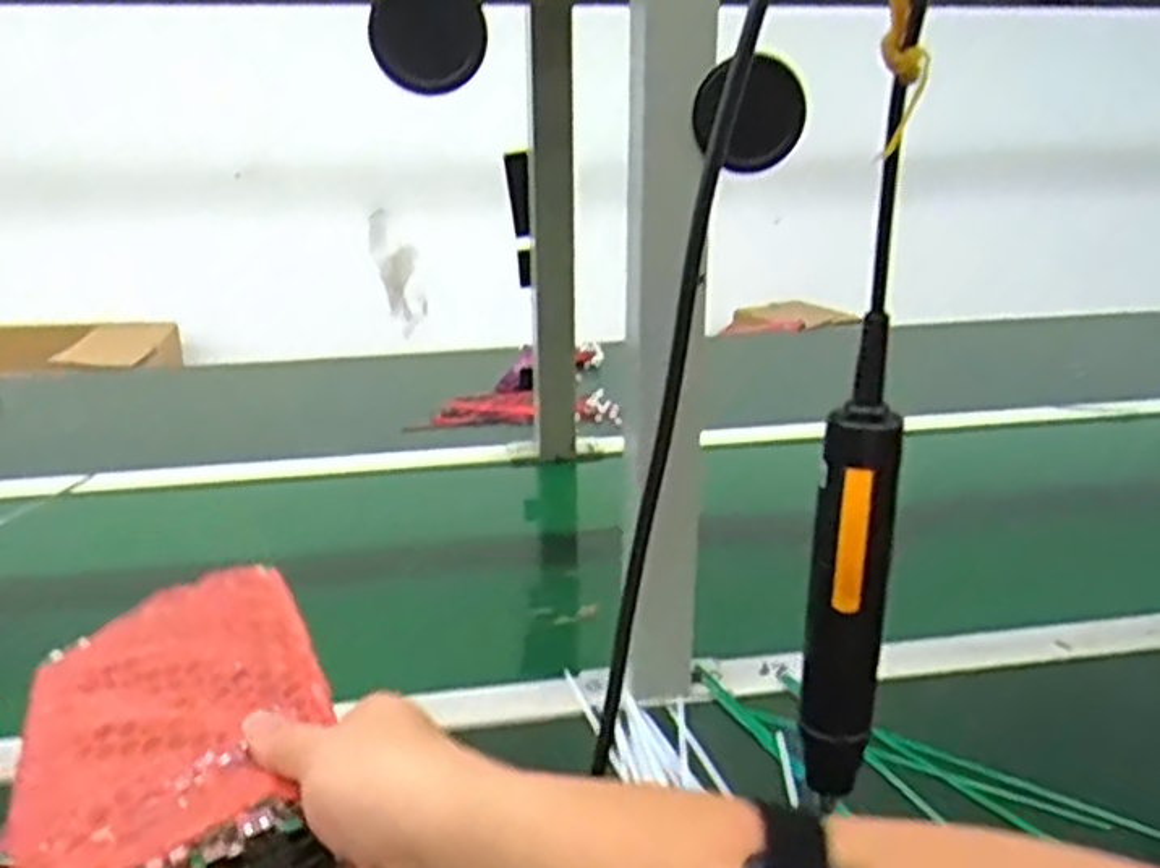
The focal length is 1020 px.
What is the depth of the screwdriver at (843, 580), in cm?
44.0
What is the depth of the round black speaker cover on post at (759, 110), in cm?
59.2
